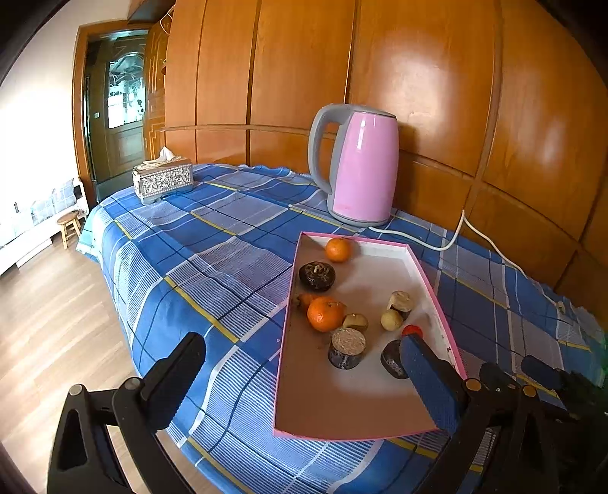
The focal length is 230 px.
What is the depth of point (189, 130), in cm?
90.7
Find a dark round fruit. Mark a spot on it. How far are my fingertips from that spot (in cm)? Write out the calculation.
Where the fingertips would meet: at (301, 325), depth ≈ 13.1 cm
Dark round fruit: at (317, 275), depth ≈ 29.1 cm
Forward = object depth - fingertip depth = 29.1 - 13.1 = 16.0 cm
Right of the fingertips ≈ 2.0 cm
Down from the fingertips ≈ -2.2 cm
Straight-line distance = sqrt(forward^2 + right^2 + down^2) = sqrt(16.0^2 + 2.0^2 + (-2.2)^2) = 16.3 cm
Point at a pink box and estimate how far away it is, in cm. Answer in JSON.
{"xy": [323, 402], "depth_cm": 18.3}
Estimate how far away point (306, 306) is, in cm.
25.8
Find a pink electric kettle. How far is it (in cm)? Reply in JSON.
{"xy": [360, 189], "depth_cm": 42.0}
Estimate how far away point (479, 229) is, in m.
0.466
